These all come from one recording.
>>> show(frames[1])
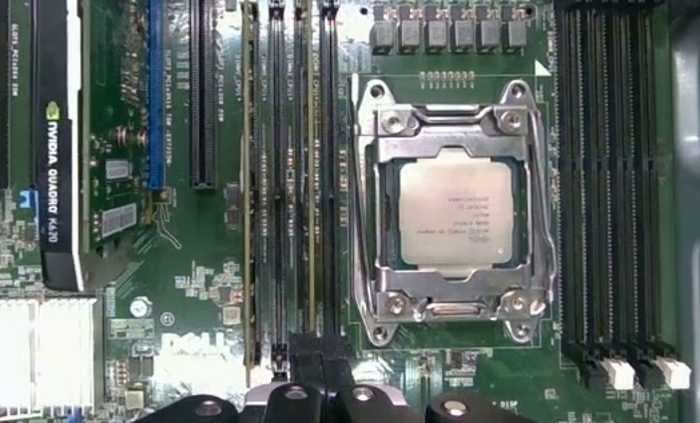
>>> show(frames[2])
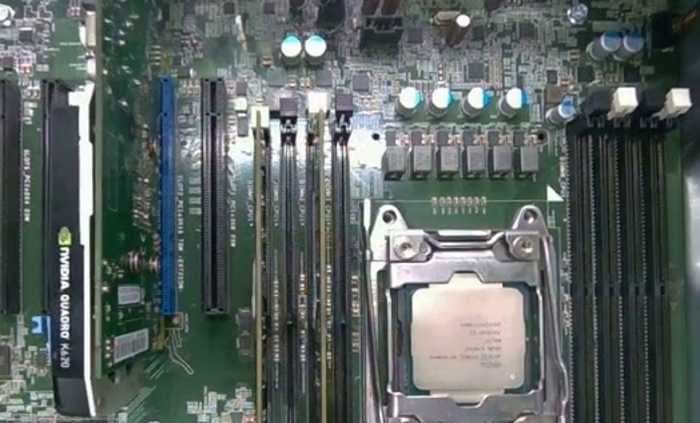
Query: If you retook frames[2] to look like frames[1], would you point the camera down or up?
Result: down
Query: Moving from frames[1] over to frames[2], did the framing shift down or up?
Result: up
